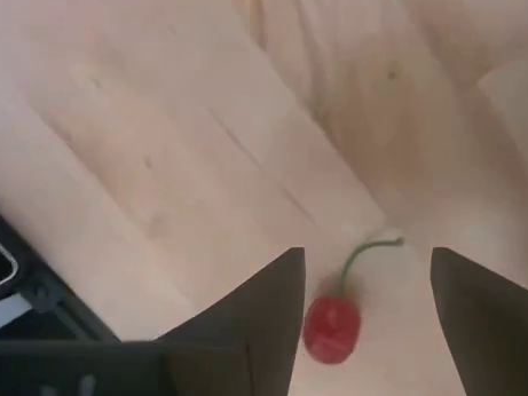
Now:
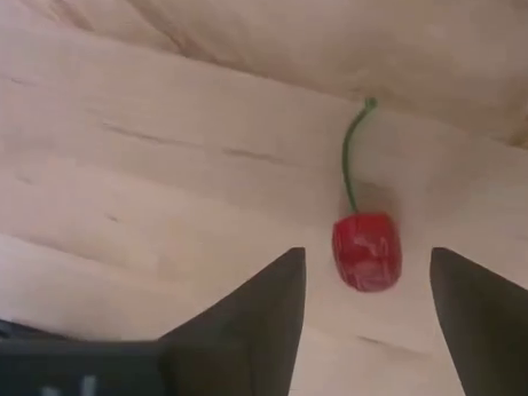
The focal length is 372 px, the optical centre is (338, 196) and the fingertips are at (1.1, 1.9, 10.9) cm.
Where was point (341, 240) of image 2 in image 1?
[319, 313]
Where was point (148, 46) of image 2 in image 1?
[294, 92]
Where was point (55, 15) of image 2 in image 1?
[248, 19]
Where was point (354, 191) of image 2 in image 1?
[347, 276]
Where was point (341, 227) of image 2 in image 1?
[323, 303]
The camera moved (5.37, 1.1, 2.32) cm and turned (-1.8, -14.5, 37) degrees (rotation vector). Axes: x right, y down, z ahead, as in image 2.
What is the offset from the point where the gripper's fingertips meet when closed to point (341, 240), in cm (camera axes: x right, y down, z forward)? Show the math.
Match in image 1: (319, 313)
Lens distortion: small
With the camera's turn undone = (319, 313) rotated by (1.8, 14.5, -37) degrees = (482, 263)
Disparity in x = 482 - 341 = 141 px
Pixels from centre = 482 - 338 = 144 px
Depth = (focal length × move right - pixels from centre × move ahead) / disparity = (372 × 5.37 - 144 × 2.32) / 141 = (1997.64 - 334.08) / 141 = 1663.56 / 141 = 11.8 cm
Right of the camera = (x - centre x) × depth / focal length = (341 - 338) × 11.8 / 372 = 0.1 cm
Down from the camera = (y - centre y) × depth / focal length = (240 - 196) × 11.8 / 372 = 1.4 cm
From the fingertips = (right, down, depth) - fingertips = (0.1, 1.4, 11.8) - (1.1, 1.9, 10.9) = (-1.0, -0.5, 0.9) cm
Between the fingers? maybe
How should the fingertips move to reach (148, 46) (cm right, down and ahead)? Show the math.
Match in image 1: (294, 92)
Lens distortion: small
With the camera's turn undone = (294, 92) rotated by (1.8, 14.5, -37) degrees = (325, 100)
Disparity in x = 325 - 148 = 177 px
Pixels from centre = 325 - 338 = -13 px
Depth = (focal length × move right - pixels from centre × move ahead) / disparity = (372 × 5.37 - (-13) × 2.32) / 177 = (1997.64 - (-30.16)) / 177 = 2027.8 / 177 = 11.5 cm
Right of the camera = (x - centre x) × depth / focal length = (148 - 338) × 11.5 / 372 = -5.9 cm
Down from the camera = (y - centre y) × depth / focal length = (46 - 196) × 11.5 / 372 = -4.6 cm
From the fingertips = (right, down, depth) - fingertips = (-5.9, -4.6, 11.5) - (1.1, 1.9, 10.9) = (-7.0, -6.5, 0.6) cm
Between the fingers? no
